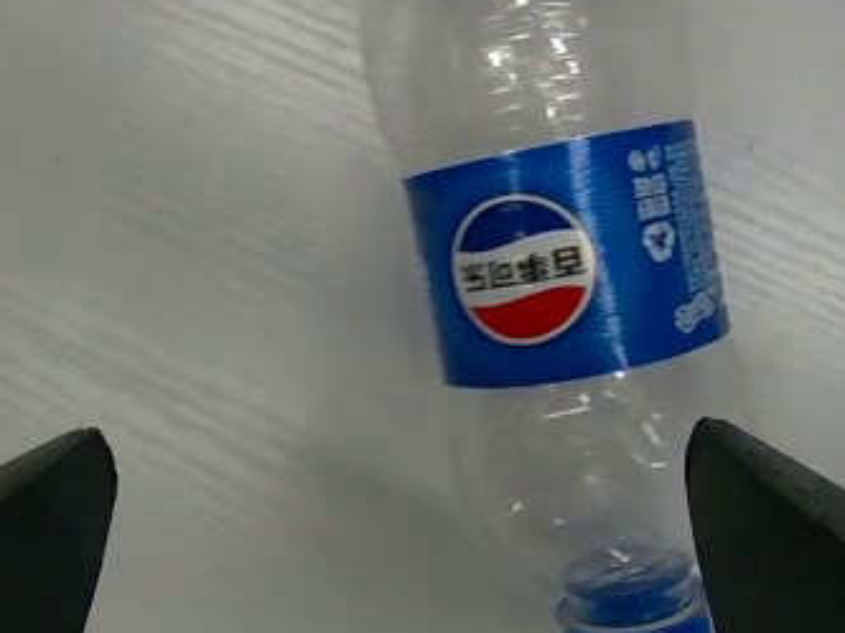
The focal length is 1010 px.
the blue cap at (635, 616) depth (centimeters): 19.9
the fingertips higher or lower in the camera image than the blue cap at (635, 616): higher
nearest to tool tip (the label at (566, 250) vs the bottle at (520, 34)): label
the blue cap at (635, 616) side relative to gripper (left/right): right
